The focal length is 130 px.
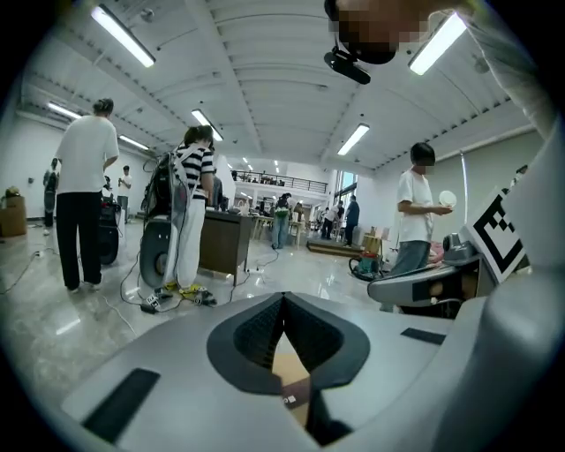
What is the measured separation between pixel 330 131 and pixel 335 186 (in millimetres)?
2555

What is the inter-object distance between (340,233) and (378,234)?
1995mm

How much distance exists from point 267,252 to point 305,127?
113.36 inches

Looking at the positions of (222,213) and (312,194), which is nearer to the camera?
(222,213)

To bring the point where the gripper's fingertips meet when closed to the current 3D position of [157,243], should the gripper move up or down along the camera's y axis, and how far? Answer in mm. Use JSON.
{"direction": "down", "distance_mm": 62}

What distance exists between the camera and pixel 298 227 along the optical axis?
138.75 inches

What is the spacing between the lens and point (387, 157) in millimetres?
2763

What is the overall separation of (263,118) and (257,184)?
2.61 metres

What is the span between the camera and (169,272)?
65.0cm

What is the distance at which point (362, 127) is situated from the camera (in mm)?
1710

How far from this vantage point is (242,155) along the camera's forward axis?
388.2cm

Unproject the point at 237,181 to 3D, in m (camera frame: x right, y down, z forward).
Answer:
(-1.712, -1.814, 5.004)

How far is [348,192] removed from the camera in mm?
4684

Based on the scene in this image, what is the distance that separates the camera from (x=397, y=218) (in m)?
2.56

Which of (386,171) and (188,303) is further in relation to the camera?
(386,171)

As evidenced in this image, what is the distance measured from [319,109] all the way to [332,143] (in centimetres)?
107.8

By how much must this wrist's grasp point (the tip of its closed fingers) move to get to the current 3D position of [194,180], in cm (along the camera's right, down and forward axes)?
(-63.1, -39.3, 73.6)

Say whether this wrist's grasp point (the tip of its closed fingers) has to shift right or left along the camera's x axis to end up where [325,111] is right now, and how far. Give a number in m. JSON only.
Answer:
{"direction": "right", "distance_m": 0.820}

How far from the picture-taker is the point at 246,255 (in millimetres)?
1708

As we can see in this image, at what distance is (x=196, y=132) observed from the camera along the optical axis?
2.605ft

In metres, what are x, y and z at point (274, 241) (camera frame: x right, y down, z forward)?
(-0.127, 0.361, 3.270)

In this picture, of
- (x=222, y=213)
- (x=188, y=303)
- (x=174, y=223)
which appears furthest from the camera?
(x=222, y=213)

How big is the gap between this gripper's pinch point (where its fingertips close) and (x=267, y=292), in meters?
1.37

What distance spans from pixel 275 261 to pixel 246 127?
3.02 m

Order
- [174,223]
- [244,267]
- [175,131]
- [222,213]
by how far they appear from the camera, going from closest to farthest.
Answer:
[174,223]
[222,213]
[244,267]
[175,131]

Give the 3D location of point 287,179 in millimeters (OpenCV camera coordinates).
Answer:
(276, -1810, 4909)

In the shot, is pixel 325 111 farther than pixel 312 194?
No
